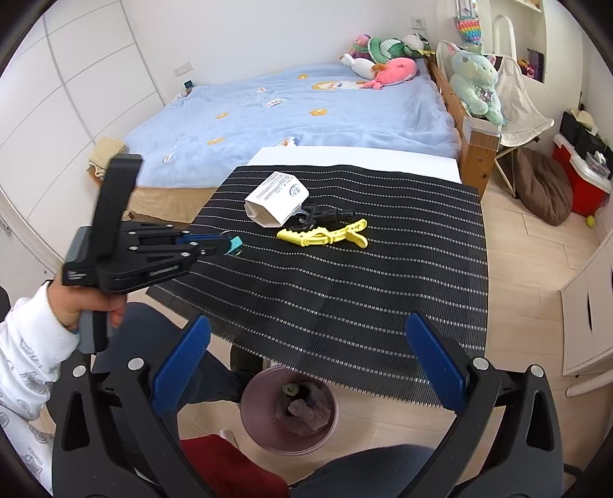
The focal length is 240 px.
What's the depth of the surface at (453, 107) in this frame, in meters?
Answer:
0.463 meters.
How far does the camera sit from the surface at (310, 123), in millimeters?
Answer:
646 millimeters.
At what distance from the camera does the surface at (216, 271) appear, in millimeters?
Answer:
286 millimeters.
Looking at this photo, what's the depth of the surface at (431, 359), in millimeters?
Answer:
79 millimeters.
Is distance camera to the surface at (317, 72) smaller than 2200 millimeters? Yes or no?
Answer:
Yes.
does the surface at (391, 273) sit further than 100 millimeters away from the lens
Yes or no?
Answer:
Yes.
